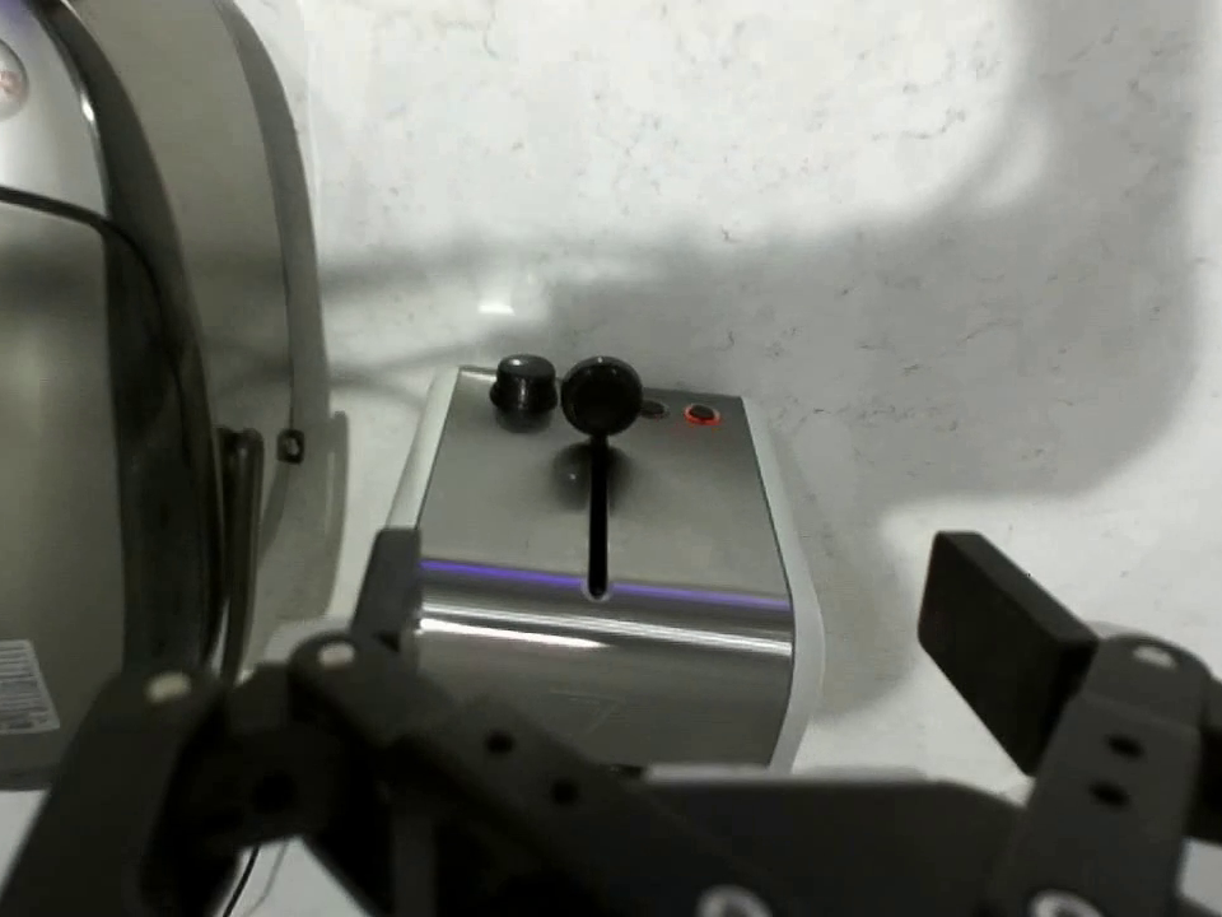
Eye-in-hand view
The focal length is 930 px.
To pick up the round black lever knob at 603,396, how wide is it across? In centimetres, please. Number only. 3.1
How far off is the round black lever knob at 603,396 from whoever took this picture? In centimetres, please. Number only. 36.0
